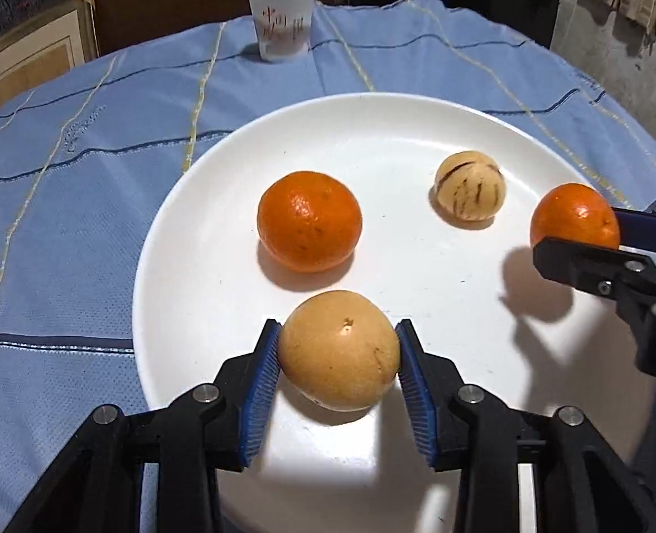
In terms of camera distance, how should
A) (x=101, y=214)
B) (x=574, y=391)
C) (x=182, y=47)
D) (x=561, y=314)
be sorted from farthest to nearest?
(x=182, y=47)
(x=101, y=214)
(x=561, y=314)
(x=574, y=391)

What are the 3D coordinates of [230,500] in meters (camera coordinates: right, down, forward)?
(-0.030, 0.071, 0.083)

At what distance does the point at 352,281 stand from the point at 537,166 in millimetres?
145

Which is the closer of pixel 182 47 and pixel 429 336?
pixel 429 336

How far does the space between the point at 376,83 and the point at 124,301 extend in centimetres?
27.2

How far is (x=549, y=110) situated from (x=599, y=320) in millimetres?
251

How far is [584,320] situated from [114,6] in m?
1.318

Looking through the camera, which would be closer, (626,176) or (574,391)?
(574,391)

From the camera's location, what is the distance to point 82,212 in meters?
0.192

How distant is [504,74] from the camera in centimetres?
31.4

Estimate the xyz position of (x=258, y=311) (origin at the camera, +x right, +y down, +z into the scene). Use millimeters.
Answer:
(-31, 20, 150)

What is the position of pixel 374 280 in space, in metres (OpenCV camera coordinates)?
(0.022, 0.007, 0.161)

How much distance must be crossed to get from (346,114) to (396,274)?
0.351 feet

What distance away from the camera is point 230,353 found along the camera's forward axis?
0.442 feet

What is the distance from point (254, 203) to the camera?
0.575ft

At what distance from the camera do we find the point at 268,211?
0.445 feet

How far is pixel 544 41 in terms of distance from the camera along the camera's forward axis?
110.5 centimetres

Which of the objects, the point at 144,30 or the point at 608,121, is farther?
the point at 144,30

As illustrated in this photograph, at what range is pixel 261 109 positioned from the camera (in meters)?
0.255

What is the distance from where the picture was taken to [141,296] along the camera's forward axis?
117mm

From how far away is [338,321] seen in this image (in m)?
0.100

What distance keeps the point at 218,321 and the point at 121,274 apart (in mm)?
75

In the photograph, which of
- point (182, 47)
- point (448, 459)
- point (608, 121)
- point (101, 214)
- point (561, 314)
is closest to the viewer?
point (448, 459)
